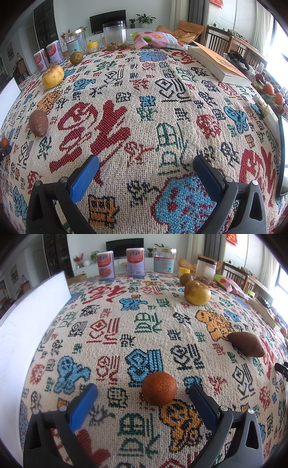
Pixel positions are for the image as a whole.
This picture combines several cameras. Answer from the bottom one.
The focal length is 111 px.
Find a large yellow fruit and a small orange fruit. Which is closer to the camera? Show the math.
Large yellow fruit: at (197, 292), depth ≈ 18.5 cm
Small orange fruit: at (158, 389), depth ≈ 8.7 cm
Compare the depths: 8.7 < 18.5
Closer to the camera: small orange fruit
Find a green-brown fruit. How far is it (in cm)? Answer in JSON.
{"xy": [185, 279], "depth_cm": 27.2}
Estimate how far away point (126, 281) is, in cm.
31.6
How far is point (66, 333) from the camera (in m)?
0.170
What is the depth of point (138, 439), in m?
0.082
